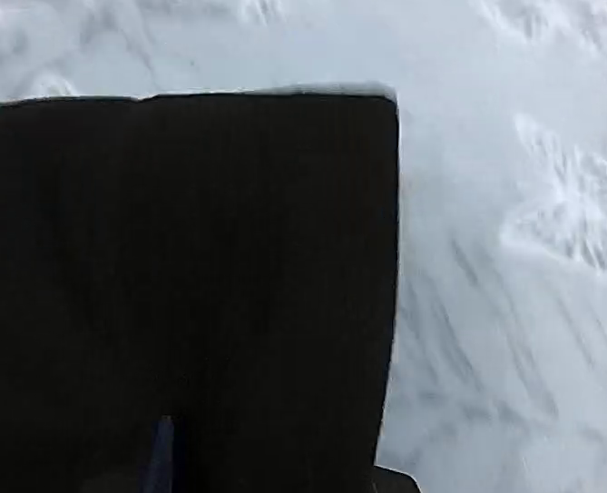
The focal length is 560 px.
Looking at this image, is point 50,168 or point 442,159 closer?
point 50,168

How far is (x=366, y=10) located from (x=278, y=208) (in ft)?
0.60

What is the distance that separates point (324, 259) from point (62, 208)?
86 millimetres

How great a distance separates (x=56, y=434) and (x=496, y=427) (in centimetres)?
12.6

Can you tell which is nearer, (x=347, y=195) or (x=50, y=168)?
(x=347, y=195)

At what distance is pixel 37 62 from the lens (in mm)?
256

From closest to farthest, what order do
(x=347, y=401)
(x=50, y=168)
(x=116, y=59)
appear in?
1. (x=347, y=401)
2. (x=50, y=168)
3. (x=116, y=59)

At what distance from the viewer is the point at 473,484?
5.77 inches

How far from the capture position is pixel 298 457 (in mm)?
102

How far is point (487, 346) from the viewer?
0.563ft

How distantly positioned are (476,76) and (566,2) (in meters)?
0.12

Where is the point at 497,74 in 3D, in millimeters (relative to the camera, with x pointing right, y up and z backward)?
(93, 82, -250)

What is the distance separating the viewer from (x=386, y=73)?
246 millimetres

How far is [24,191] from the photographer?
0.17m

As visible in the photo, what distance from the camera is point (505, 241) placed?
0.20m

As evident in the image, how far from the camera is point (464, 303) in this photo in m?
0.18

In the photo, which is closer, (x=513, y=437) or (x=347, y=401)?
(x=347, y=401)

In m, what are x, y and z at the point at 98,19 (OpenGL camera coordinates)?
(-0.108, 0.126, -0.276)

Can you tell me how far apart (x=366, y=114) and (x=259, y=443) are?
0.299 ft

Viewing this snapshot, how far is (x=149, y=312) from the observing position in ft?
0.46

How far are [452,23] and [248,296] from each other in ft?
0.70

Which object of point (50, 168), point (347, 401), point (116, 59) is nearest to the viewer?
point (347, 401)

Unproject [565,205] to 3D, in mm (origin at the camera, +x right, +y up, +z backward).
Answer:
(104, 17, -206)
